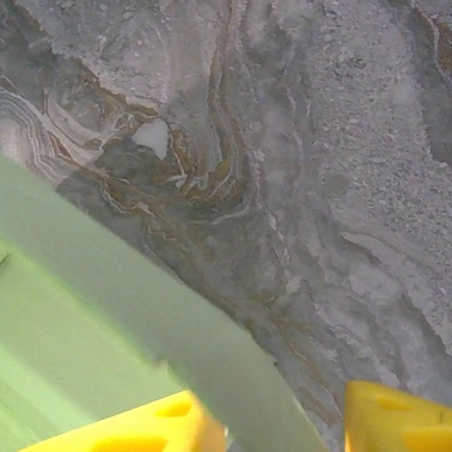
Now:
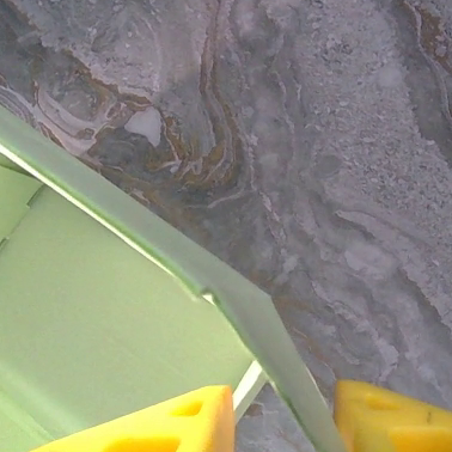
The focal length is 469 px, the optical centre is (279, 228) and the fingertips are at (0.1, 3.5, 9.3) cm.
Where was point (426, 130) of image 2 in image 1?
[438, 152]
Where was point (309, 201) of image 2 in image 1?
[314, 221]
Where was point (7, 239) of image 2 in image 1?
[10, 254]
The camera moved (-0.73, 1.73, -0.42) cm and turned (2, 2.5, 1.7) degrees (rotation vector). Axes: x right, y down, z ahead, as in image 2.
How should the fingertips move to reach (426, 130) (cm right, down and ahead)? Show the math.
Match in image 1: (438, 152)
Lens distortion: small
Without the rotation = (438, 152) rotated by (-2, -2.5, -1.7) degrees = (413, 165)
Shift in y = 165 - 130 = 35 px
Pixels from centre = 165 - 228 = -63 px
Depth = (focal length · move down - pixels from centre · move ahead) / shift = (469 · 1.73 - (-63) · (-0.42)) / 35 = (811.37 - 26.46) / 35 = 784.91 / 35 = 22.4 cm
Right of the camera = (x - centre x) · depth / focal length = (426 - 279) · 22.4 / 469 = 7.0 cm
Down from the camera = (y - centre y) · depth / focal length = (130 - 228) · 22.4 / 469 = -4.7 cm
Offset = (right, down, depth) - fingertips = (7.0, -4.7, 22.4) - (0.1, 3.5, 9.3) = (6.9, -8.2, 13.1) cm
Between the fingers? no
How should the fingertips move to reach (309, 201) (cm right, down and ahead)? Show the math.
Match in image 1: (314, 221)
Lens distortion: small
Without the rotation = (314, 221) rotated by (-2, -2.5, -1.7) degrees = (293, 237)
Shift in y = 237 - 201 = 36 px
Pixels from centre = 237 - 228 = 9 px
Depth = (focal length · move down - pixels from centre · move ahead) / shift = (469 · 1.73 - 9 · (-0.42)) / 36 = (811.37 - (-3.78)) / 36 = 815.15 / 36 = 22.6 cm
Right of the camera = (x - centre x) · depth / focal length = (309 - 279) · 22.6 / 469 = 1.4 cm
Down from the camera = (y - centre y) · depth / focal length = (201 - 228) · 22.6 / 469 = -1.3 cm
Offset = (right, down, depth) - fingertips = (1.4, -1.3, 22.6) - (0.1, 3.5, 9.3) = (1.3, -4.8, 13.3) cm
Between the fingers? no
